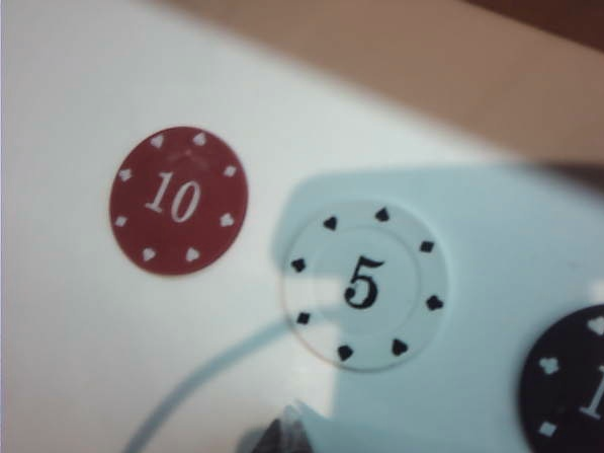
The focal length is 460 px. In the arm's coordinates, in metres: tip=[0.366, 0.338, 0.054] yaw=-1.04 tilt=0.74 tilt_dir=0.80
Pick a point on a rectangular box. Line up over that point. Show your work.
Rectangular box: pixel (486, 82)
Spot straight below the gripper: (304, 409)
Error right in the image ≈ 0.042 m
Error up in the image ≈ 0.075 m
Image right, in the arm's axes = (cos(yaw), sin(yaw)) = (cos(-1.04), sin(-1.04)) = (0.506, -0.862)
Image up, in the arm's axes = (-sin(yaw), cos(yaw)) = (0.862, 0.506)
Move = error right × image right + error up × image up = 0.042 × (0.506, -0.862) + 0.075 × (0.862, 0.506) = (0.086, 0.002) m
Target = tip + move = (0.366, 0.338) + (0.086, 0.002) = (0.452, 0.340) m
Length of the move = √(0.086² + 0.002²) = 0.086 m
Lined up before the move (within 0.02 m)? 0.086 ≥ 0.02, so no
